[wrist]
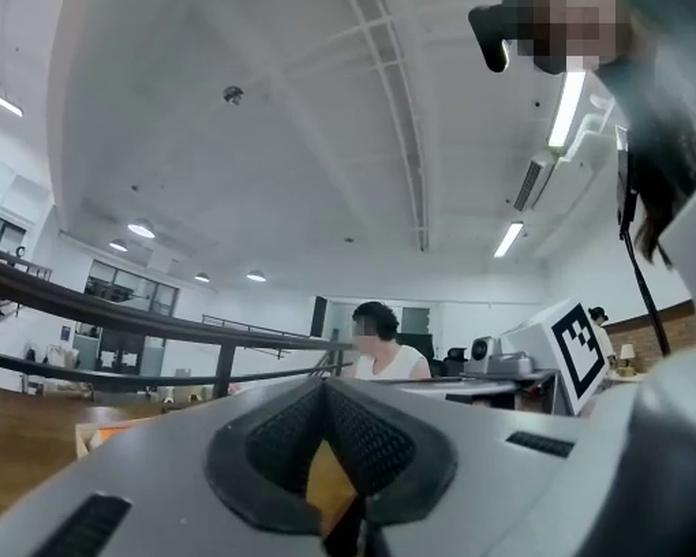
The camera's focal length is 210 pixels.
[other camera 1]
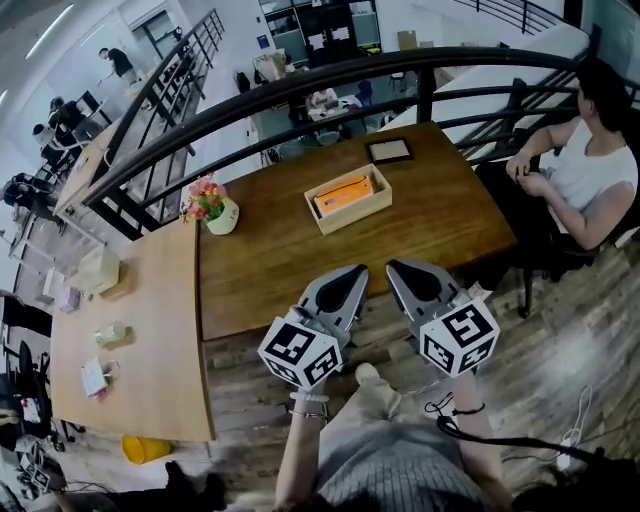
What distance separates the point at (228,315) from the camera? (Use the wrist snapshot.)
Around 18.8 ft
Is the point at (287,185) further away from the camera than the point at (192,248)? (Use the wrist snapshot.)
No
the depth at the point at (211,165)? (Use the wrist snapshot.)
Around 9.2 ft
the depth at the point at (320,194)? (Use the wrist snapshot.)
Around 11.5 ft
